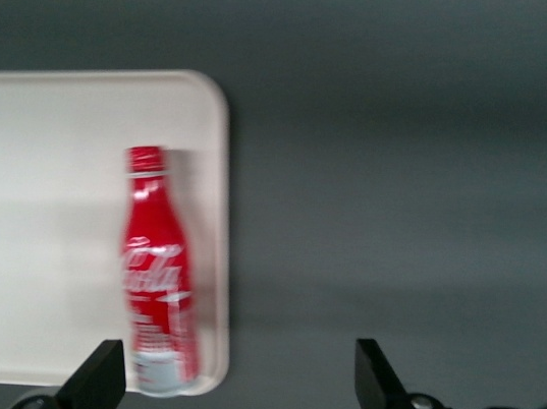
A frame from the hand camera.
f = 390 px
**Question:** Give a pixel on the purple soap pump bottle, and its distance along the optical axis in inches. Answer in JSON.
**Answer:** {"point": null, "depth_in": null}

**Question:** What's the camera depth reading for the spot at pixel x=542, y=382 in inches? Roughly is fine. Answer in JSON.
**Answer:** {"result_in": 13}

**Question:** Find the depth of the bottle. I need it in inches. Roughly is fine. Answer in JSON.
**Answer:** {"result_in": 11}

